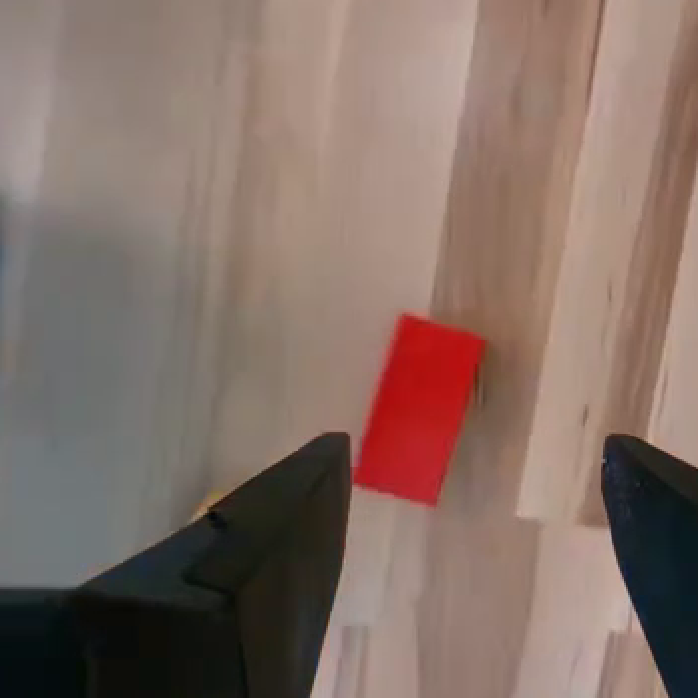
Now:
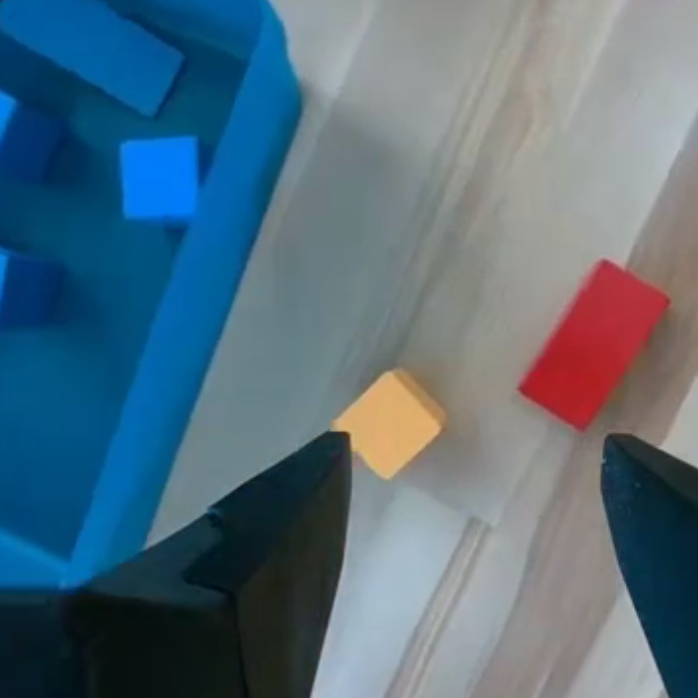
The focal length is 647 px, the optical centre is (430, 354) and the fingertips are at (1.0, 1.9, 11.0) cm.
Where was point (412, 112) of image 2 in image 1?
[138, 197]
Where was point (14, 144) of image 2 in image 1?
out of view
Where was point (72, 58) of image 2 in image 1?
out of view
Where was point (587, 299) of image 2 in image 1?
[399, 359]
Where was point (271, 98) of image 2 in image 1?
out of view
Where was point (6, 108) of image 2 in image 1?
out of view
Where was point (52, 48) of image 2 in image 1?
out of view
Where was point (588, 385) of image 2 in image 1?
[426, 454]
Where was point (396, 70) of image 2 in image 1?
[102, 151]
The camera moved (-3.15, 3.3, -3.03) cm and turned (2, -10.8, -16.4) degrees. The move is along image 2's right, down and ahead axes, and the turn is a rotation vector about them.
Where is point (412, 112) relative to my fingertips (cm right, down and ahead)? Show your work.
In image 1: (138, 197)
Lens distortion: small
Without the rotation = (138, 197) rotated by (-2, 10.8, 16.4) degrees = (323, 174)
Disparity in x = 323 − 412 = -89 px
Pixels from centre = 323 − 430 = -107 px
Depth = (focal length × move right − pixels from centre × move ahead) ÷ disparity = (647 × (-3.15) − (-107) × (-3.03)) ÷ (-89) = (-2038.05 − 324.21) ÷ (-89) = -2362.26 ÷ (-89) = 26.5 cm
Right of the camera = (x − centre x) × depth ÷ focal length = (412 − 430) × 26.5 ÷ 647 = -0.7 cm
Down from the camera = (y − centre y) × depth ÷ focal length = (112 − 354) × 26.5 ÷ 647 = -9.9 cm
From the fingertips = (right, down, depth) − fingertips = (-0.7, -9.9, 26.5) − (1.0, 1.9, 11.0) = (-1.7, -11.8, 15.5) cm
If I closed now, would that point be between the fingertips? no
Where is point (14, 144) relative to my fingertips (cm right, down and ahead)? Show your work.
In image 1: out of view, so can't triangulate
Depth by eye ≈ 25.2 cm
Right of the camera ≈ -16.4 cm
Down from the camera ≈ -8.3 cm
From the fingertips = (right, down, depth) − fingertips = (-16.4, -8.3, 25.2) − (1.0, 1.9, 11.0) = (-17.4, -10.2, 14.2) cm
If I closed now, would that point be between the fingertips? no
